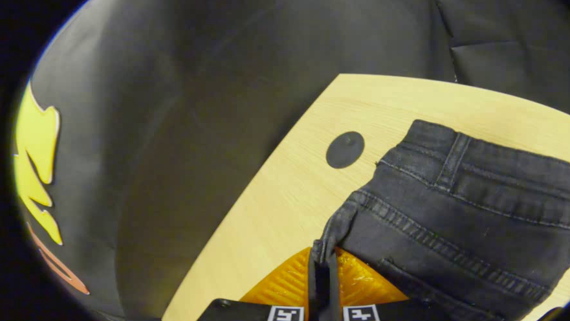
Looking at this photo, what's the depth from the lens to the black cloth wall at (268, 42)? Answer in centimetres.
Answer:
29.0cm
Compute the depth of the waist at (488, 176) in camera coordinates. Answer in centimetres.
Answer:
9.5cm
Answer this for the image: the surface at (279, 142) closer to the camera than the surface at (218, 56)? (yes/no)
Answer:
no
